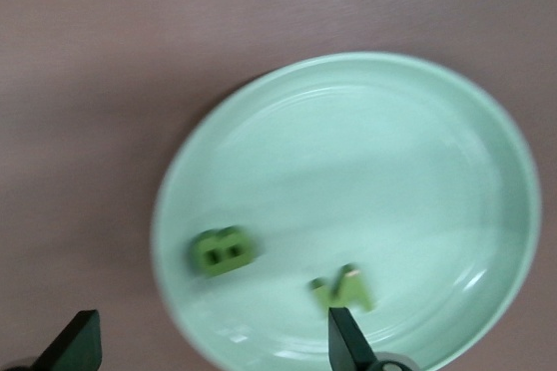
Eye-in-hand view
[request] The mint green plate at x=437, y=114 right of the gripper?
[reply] yes
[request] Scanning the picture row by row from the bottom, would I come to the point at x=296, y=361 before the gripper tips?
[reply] yes
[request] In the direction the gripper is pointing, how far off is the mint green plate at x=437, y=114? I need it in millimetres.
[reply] 43 millimetres
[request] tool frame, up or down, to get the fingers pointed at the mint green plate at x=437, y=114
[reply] up
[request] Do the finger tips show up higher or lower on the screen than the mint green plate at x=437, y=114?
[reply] lower
